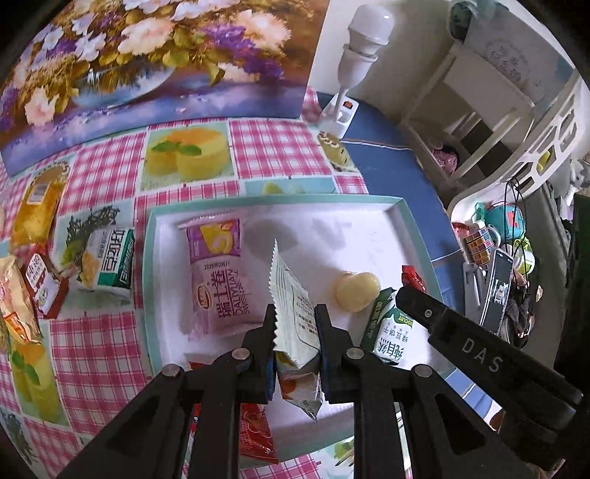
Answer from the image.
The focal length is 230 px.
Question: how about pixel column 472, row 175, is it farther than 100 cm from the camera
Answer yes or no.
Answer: no

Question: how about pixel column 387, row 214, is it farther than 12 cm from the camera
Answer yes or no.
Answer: yes

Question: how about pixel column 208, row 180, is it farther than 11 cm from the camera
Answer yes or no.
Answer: yes

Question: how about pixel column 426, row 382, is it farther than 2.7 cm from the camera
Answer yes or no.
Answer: yes

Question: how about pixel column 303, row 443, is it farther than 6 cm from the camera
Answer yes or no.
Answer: yes

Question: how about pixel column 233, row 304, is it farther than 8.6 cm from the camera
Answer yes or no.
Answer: yes

